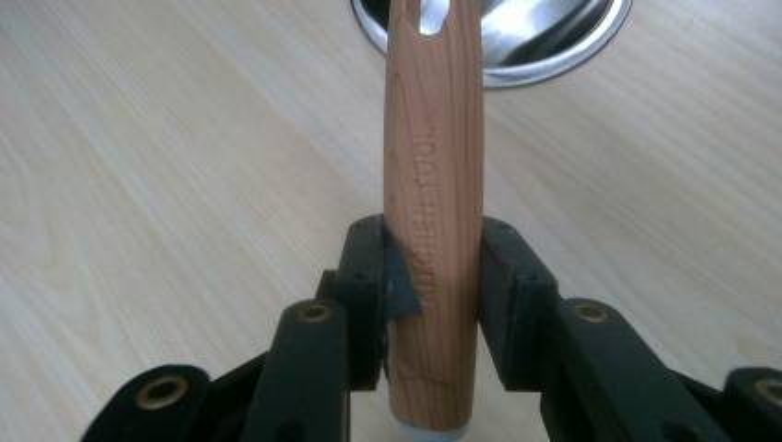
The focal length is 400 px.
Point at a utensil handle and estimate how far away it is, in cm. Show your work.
Location: (430, 240)
Edge pixels: (384, 214), (482, 214)
Size in pixels = 482 - 384 = 98 px
True size: about 2.2 cm
Depth = focal length * true size / size in pixels = 400 * 2.2 / 98 = 9.0 cm
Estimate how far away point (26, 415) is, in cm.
16.8
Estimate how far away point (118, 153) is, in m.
0.201
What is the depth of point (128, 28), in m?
0.225
